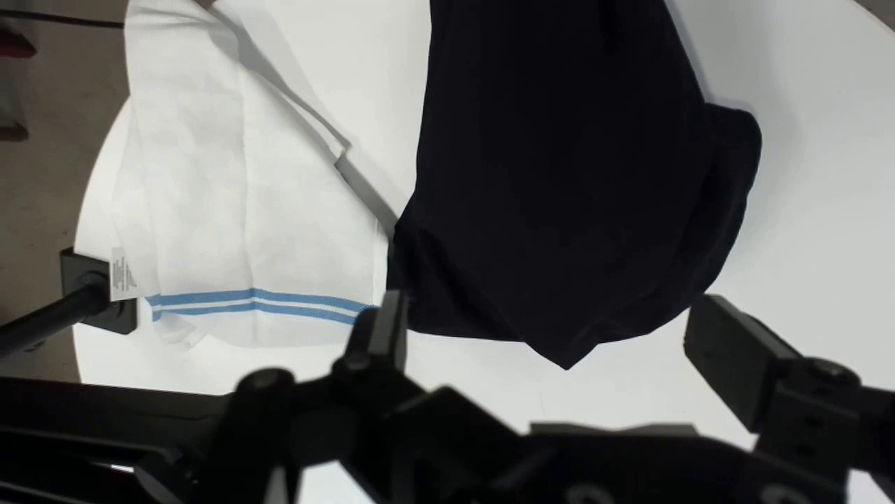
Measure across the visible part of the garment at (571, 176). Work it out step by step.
Actual span ≈ 22.7 cm
Opposite edges: (417, 152), (745, 205)
Apparent span = √((745 - 417)² + (205 - 152)²) = 332 px
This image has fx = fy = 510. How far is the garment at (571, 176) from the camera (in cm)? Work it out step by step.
Depth = focal length × actual span / apparent span = 510 × 22.7 / 332 = 34.9 cm
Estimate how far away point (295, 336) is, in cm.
49.5
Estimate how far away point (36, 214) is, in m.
1.563
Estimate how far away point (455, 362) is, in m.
0.493
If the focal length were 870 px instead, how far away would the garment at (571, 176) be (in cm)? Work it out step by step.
Depth = focal length × actual span / apparent span = 870 × 22.7 / 332 = 59.5 cm
